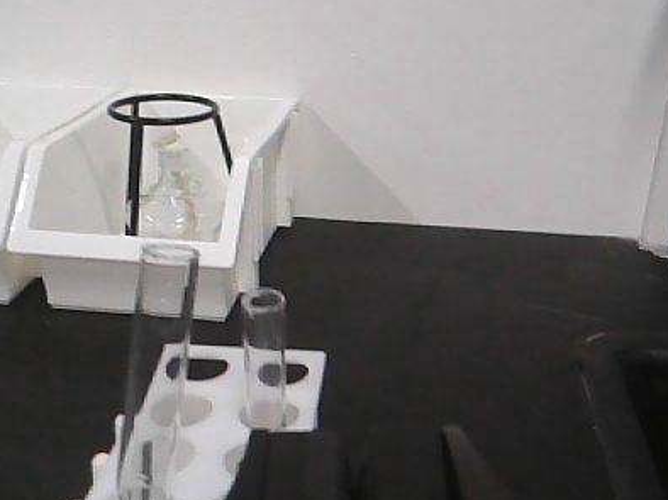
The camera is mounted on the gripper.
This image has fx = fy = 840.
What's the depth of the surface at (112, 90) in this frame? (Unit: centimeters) ~74.9 cm
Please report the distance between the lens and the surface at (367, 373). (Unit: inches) ~20.8 in
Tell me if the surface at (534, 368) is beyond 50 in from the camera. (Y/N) N
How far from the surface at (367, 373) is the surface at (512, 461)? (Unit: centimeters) ~11.4 cm
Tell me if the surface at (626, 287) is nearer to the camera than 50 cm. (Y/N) N
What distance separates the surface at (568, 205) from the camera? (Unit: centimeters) ~74.1 cm
